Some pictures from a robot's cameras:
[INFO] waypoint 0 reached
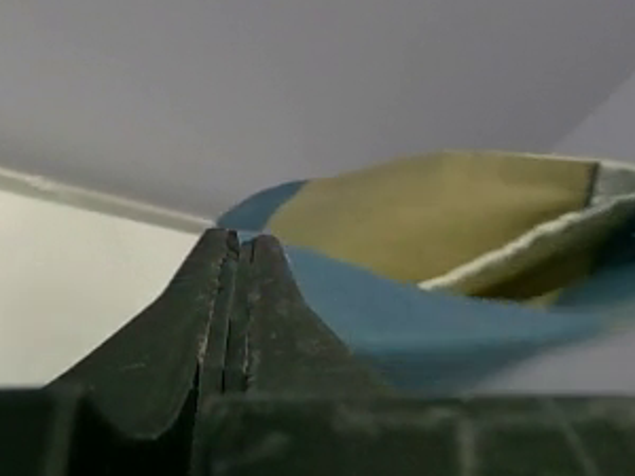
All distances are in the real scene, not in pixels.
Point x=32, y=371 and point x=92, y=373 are 23 in apart.
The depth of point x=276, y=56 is 30 in.
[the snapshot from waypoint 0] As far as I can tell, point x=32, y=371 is 25 in from the camera.
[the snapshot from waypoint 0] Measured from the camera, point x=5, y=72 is 27 in away.
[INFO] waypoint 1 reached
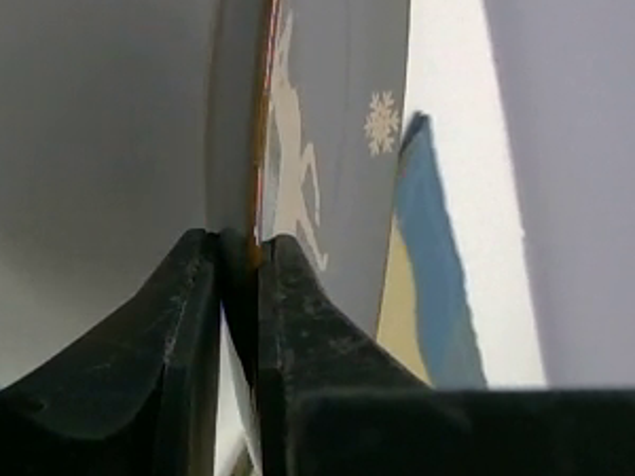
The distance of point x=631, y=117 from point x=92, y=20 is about 21 in.
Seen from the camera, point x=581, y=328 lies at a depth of 32 in.
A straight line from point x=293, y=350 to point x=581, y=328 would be 30 in long.
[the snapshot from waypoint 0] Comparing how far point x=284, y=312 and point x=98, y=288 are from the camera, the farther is point x=98, y=288.
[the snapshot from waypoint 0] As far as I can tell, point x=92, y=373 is 3 in from the camera.
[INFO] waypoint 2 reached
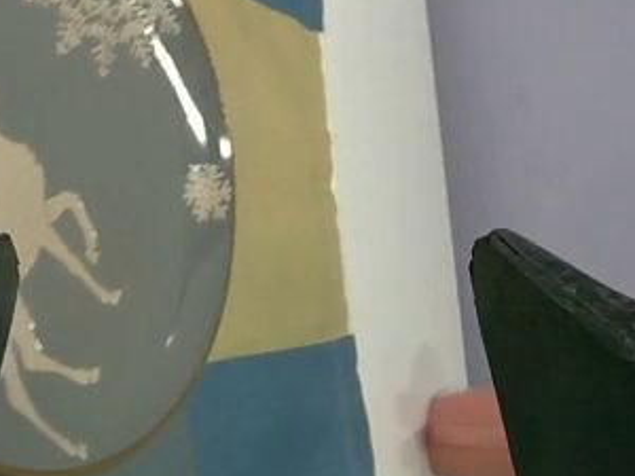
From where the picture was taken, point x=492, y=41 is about 33 in away.
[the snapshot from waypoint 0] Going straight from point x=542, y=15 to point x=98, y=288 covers 21 in.
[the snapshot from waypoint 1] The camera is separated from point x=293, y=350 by 4 in.
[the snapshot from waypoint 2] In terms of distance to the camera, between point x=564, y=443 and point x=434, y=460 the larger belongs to point x=434, y=460.
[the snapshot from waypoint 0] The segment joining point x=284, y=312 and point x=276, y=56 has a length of 27 in.
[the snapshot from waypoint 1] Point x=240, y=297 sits 5 in from the camera.
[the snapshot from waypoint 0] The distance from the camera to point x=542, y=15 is 34 in.
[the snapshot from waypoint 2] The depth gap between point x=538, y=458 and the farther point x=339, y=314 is 15 in.
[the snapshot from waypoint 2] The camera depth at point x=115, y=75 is 13 in.
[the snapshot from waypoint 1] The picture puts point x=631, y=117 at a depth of 25 in.
